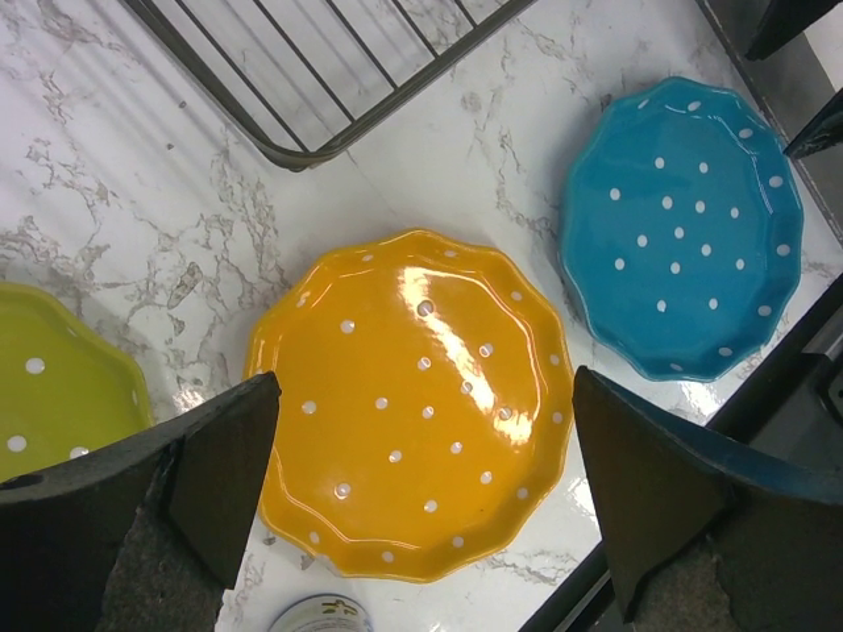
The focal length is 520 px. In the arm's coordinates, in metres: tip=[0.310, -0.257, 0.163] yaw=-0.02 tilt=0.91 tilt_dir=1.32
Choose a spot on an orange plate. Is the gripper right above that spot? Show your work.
Orange plate: pixel (416, 354)
Where the gripper would land: (356, 351)
Offset right in the image ~ 0.035 m
Offset up in the image ~ -0.003 m
Image right, in the arm's axes = (cos(yaw), sin(yaw)) = (cos(-0.02), sin(-0.02)) = (1.000, -0.020)
Image up, in the arm's axes = (-sin(yaw), cos(yaw)) = (0.020, 1.000)
Move = offset right * image right + offset up * image up = 0.035 * (1.000, -0.020) + (-0.003) * (0.020, 1.000) = (0.035, -0.004) m
New position = tip + move = (0.310, -0.257) + (0.035, -0.004) = (0.345, -0.261) m
Length of the move = sqrt(0.035**2 + (-0.004)**2) = 0.035 m
Lined up (within 0.02 m)? 0.035 >= 0.02, so no
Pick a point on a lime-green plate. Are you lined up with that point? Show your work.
Lime-green plate: pixel (74, 398)
Where the gripper would land: (356, 351)
Offset right in the image ~ -0.137 m
Offset up in the image ~ -0.019 m
Image right, in the arm's axes = (cos(yaw), sin(yaw)) = (cos(-0.02), sin(-0.02)) = (1.000, -0.020)
Image up, in the arm's axes = (-sin(yaw), cos(yaw)) = (0.020, 1.000)
Move = offset right * image right + offset up * image up = -0.137 * (1.000, -0.020) + (-0.019) * (0.020, 1.000) = (-0.137, -0.016) m
New position = tip + move = (0.310, -0.257) + (-0.137, -0.016) = (0.173, -0.273) m
Length of the move = sqrt((-0.137)**2 + (-0.016)**2) = 0.138 m
Lined up (within 0.02 m)? 0.138 >= 0.02, so no
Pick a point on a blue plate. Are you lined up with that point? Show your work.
Blue plate: pixel (680, 244)
Where the gripper would land: (356, 351)
Offset right in the image ~ 0.221 m
Offset up in the image ~ 0.066 m
Image right, in the arm's axes = (cos(yaw), sin(yaw)) = (cos(-0.02), sin(-0.02)) = (1.000, -0.020)
Image up, in the arm's axes = (-sin(yaw), cos(yaw)) = (0.020, 1.000)
Move = offset right * image right + offset up * image up = 0.221 * (1.000, -0.020) + 0.066 * (0.020, 1.000) = (0.222, 0.062) m
New position = tip + move = (0.310, -0.257) + (0.222, 0.062) = (0.532, -0.195) m
Length of the move = sqrt(0.222**2 + 0.062**2) = 0.230 m
Lined up (within 0.02 m)? 0.230 >= 0.02, so no
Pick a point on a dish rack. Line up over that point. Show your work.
Dish rack: pixel (306, 73)
Where the gripper would land: (356, 351)
Offset right in the image ~ -0.026 m
Offset up in the image ~ 0.153 m
Image right, in the arm's axes = (cos(yaw), sin(yaw)) = (cos(-0.02), sin(-0.02)) = (1.000, -0.020)
Image up, in the arm's axes = (-sin(yaw), cos(yaw)) = (0.020, 1.000)
Move = offset right * image right + offset up * image up = -0.026 * (1.000, -0.020) + 0.153 * (0.020, 1.000) = (-0.023, 0.154) m
New position = tip + move = (0.310, -0.257) + (-0.023, 0.154) = (0.287, -0.103) m
Length of the move = sqrt((-0.023)**2 + 0.154**2) = 0.156 m
Lined up to begin with (within 0.02 m)? 0.156 >= 0.02, so no
